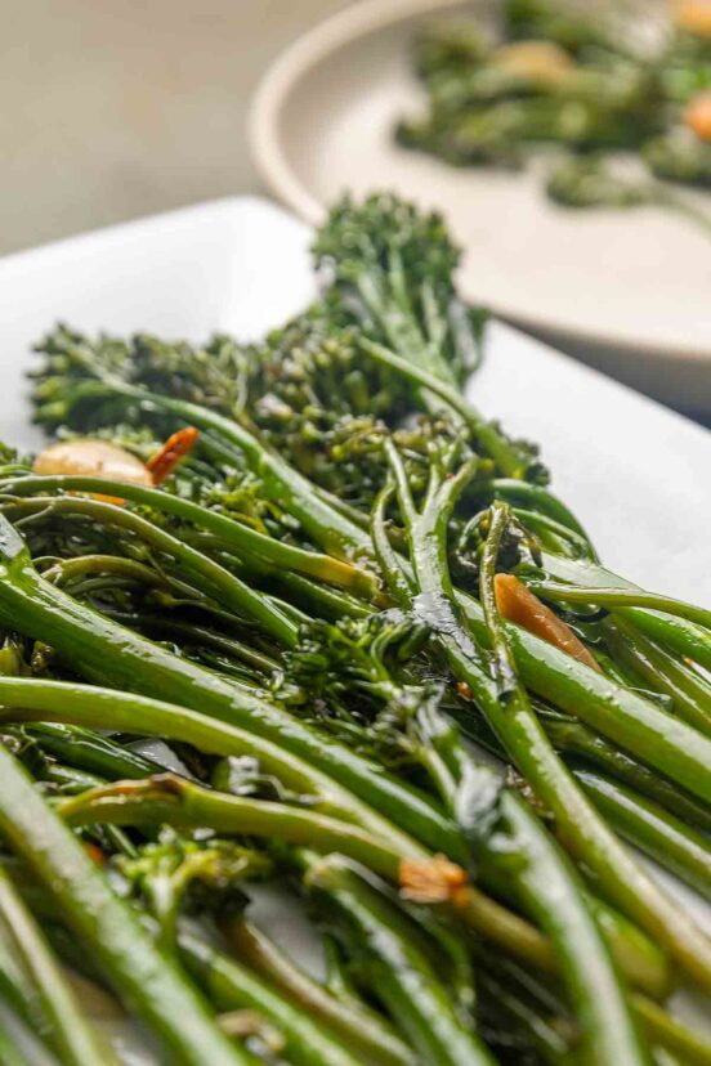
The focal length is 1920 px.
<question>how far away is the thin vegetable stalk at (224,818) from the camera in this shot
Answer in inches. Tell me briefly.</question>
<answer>In this image, the depth of the thin vegetable stalk at (224,818) is roughly 10.0 in.</answer>
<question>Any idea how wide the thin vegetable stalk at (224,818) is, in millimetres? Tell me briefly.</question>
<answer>Width-wise, the thin vegetable stalk at (224,818) comes in at 5 mm.</answer>
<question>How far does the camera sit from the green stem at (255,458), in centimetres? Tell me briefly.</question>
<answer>The distance between the lens and the green stem at (255,458) is 32.5 cm.</answer>
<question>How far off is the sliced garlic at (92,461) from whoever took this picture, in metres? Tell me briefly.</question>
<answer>The estimated depth of the sliced garlic at (92,461) from the camera is 0.332 m.</answer>
